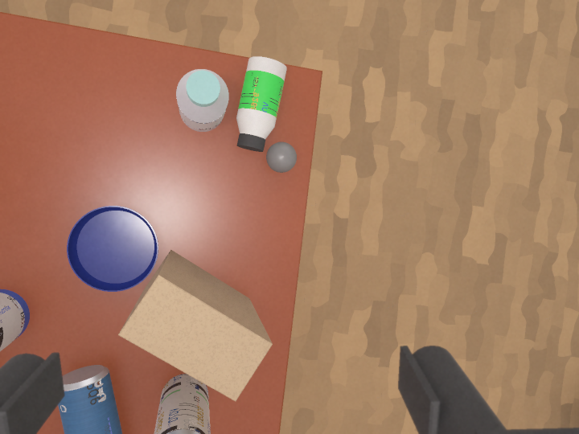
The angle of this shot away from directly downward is 12°.
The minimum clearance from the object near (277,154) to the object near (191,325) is 13.9 cm.
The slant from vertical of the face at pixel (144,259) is 90°.
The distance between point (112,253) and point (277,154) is 21.0 cm.
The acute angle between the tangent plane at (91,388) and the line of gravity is 60°.
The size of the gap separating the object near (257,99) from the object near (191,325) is 13.7 cm.
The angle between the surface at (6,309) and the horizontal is 90°.
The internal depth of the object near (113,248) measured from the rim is 1.7 cm.
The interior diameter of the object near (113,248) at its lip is 8.9 cm.
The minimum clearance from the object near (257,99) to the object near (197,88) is 1.3 cm.
